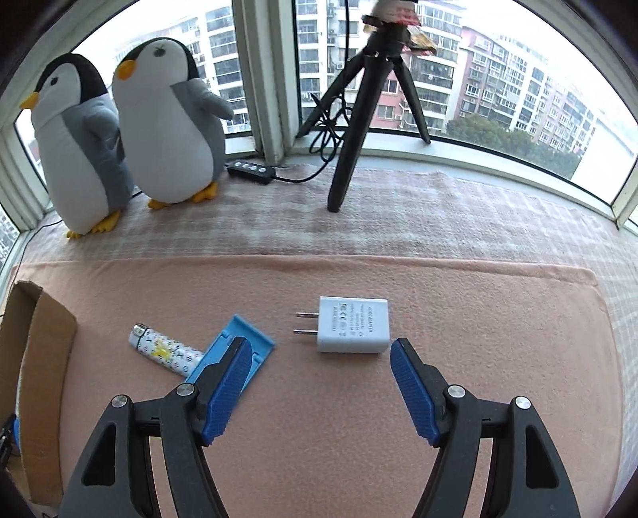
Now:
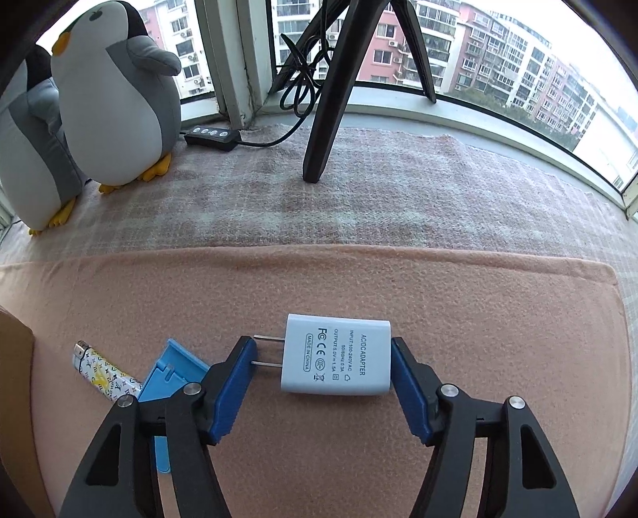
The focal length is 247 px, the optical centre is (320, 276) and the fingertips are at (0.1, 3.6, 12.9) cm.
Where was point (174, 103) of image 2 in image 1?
[221, 139]
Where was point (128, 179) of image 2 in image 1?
[181, 199]
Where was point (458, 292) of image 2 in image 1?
[441, 287]
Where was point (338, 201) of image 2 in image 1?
[353, 225]
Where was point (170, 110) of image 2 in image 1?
[219, 145]
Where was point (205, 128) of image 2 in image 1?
[245, 163]
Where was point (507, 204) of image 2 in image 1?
[486, 224]
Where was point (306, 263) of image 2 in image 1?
[333, 267]
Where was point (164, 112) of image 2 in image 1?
[215, 146]
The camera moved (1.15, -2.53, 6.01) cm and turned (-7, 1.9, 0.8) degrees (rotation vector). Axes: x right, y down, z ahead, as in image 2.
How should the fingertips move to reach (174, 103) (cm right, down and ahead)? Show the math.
In image 1: (221, 139)
Lens distortion: too large to triangulate
Estimated depth ≈ 15.4 cm
Right of the camera ≈ -13.5 cm
Down from the camera ≈ -16.0 cm
Offset = (right, down, depth) - fingertips = (-13.5, -16.0, 15.4) - (0.1, 3.6, 12.9) = (-13.6, -19.6, 2.5) cm
Between the fingers? no
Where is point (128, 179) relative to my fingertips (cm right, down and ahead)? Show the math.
In image 1: (181, 199)
Lens distortion: too large to triangulate
Estimated depth ≈ 17.3 cm
Right of the camera ≈ -18.8 cm
Down from the camera ≈ -9.6 cm
Offset = (right, down, depth) - fingertips = (-18.8, -9.6, 17.3) - (0.1, 3.6, 12.9) = (-18.9, -13.2, 4.4) cm
Between the fingers? no
